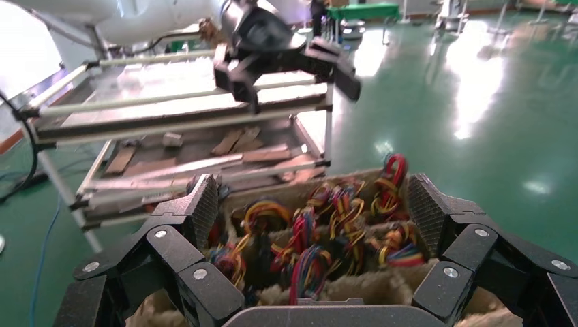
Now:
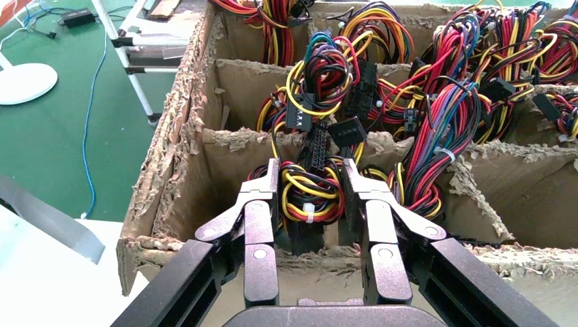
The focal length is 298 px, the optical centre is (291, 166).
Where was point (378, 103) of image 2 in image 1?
[275, 260]
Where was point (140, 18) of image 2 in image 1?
[95, 179]
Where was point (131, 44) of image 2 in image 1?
[87, 205]
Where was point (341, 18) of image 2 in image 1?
[243, 206]
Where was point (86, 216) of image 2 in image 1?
out of view
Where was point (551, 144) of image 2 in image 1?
[376, 271]
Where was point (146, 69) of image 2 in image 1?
[102, 223]
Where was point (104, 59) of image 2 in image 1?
[57, 216]
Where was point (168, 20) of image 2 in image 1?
[122, 174]
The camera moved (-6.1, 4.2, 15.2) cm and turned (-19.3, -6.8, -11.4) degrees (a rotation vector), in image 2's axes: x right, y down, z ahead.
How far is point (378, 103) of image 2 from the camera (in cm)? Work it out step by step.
Same point in image 1: (275, 260)
Lens distortion: small
Without the rotation = (275, 260) rotated by (19.3, 6.8, 11.4) degrees = (303, 156)
Disparity in x = 303 - 378 = -75 px
Pixels from centre = 303 - 291 = 12 px
Depth = (focal length * move right - pixels from centre * move ahead) / disparity = (298 * (-6.1) - 12 * 15.2) / (-75) = (-1817.8 - 182.4) / (-75) = -2000.2 / (-75) = 26.7 cm
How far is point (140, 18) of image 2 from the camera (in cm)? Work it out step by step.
Same point in image 1: (95, 179)
Lens distortion: small
Without the rotation = (95, 179) rotated by (19.3, 6.8, 11.4) degrees = (143, 43)
Disparity in y = 43 - 18 = 25 px
Pixels from centre = 43 - 166 = -123 px
Depth = (focal length * move down - pixels from centre * move ahead) / disparity = (298 * 4.2 - (-123) * 15.2) / 25 = (1251.6 - (-1869.6)) / 25 = 3121.2 / 25 = 124.8 cm
